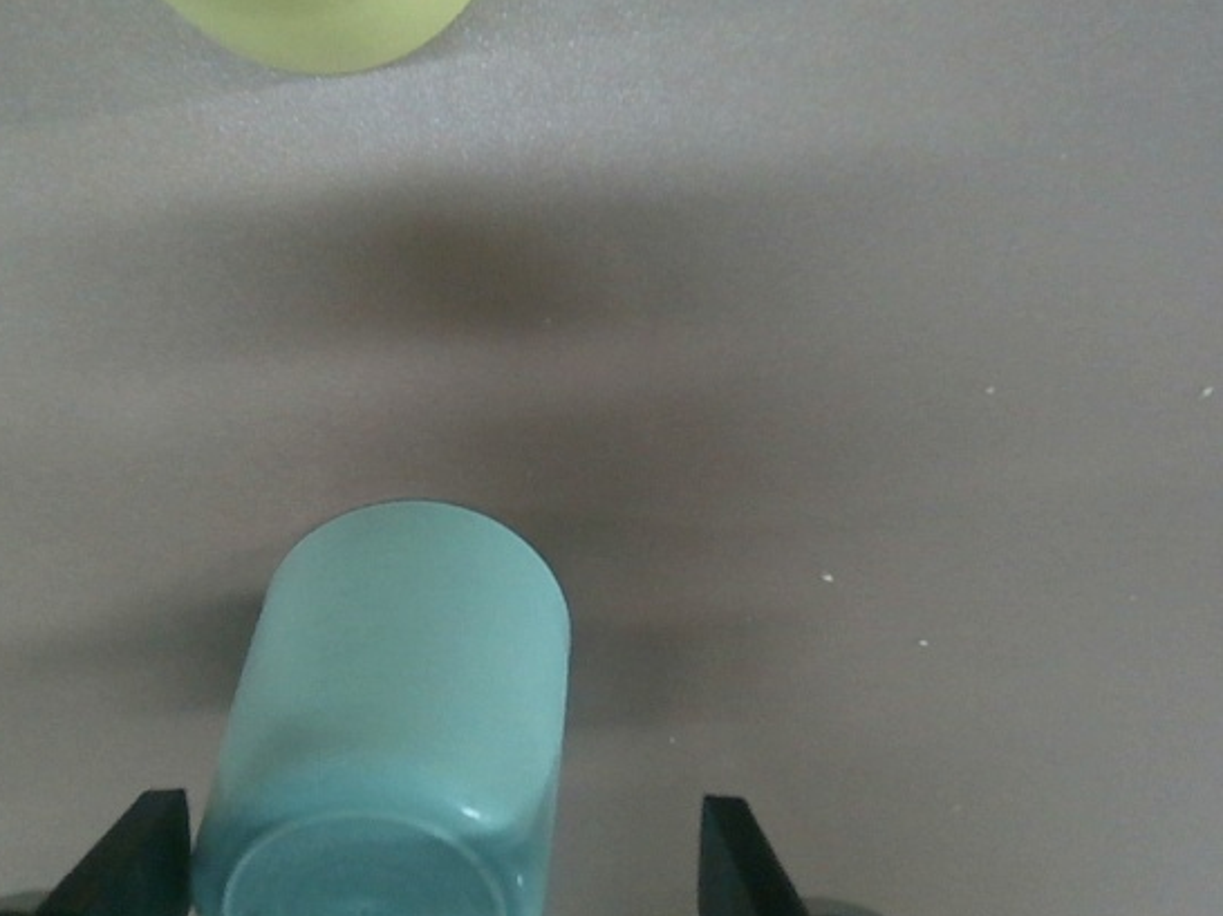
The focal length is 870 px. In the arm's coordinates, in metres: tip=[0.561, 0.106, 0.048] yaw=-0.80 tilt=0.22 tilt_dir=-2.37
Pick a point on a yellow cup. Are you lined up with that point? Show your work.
Yellow cup: at (323, 16)
Going straight down, the gripper lands at: (454, 816)
Gap right in the picture ≈ -0.015 m
Gap up in the picture ≈ 0.138 m
Picture right, in the arm's axes = (cos(yaw), sin(yaw)) = (cos(-0.80), sin(-0.80)) = (0.697, -0.717)
Picture up, in the arm's axes = (-sin(yaw), cos(yaw)) = (0.717, 0.697)
Move = gap right × picture right + gap up × picture up = -0.015 × (0.697, -0.717) + 0.138 × (0.717, 0.697) = (0.088, 0.107) m
New position = tip + move = (0.561, 0.106) + (0.088, 0.107) = (0.649, 0.213) m
Length of the move = √(0.088² + 0.107²) = 0.139 m
Lined up (within 0.02 m)? 0.139 ≥ 0.02, so no
